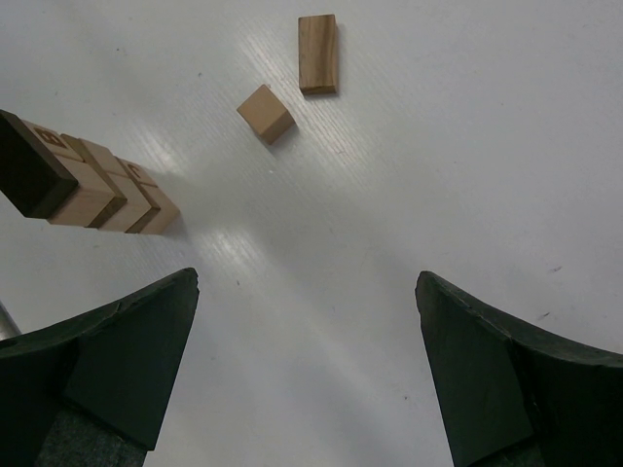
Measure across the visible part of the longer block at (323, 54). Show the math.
Real size ≈ 3.1 cm
Endpoints: (299, 54), (337, 54)
Size in the image = 337 - 299 = 38 px
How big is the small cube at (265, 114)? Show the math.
Real size ≈ 3.8 cm
Endpoints: (250, 97), (282, 133)
Size in the image = √((282 - 250)² + (133 - 97)²) = 48 px
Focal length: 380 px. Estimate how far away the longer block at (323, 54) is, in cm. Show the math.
Distance from the camera = focal length · real size / size in the image = 380 · 3.1 / 38 = 31.0 cm
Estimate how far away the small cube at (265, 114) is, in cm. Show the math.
Distance from the camera = focal length · real size / size in the image = 380 · 3.8 / 48 = 30.1 cm
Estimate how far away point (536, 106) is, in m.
0.294
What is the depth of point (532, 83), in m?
0.295
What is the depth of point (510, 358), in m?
0.075
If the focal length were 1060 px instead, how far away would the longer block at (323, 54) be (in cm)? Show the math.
Distance from the camera = focal length · real size / size in the image = 1060 · 3.1 / 38 = 86.5 cm
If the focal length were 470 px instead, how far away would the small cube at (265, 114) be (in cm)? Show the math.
Distance from the camera = focal length · real size / size in the image = 470 · 3.8 / 48 = 37.2 cm
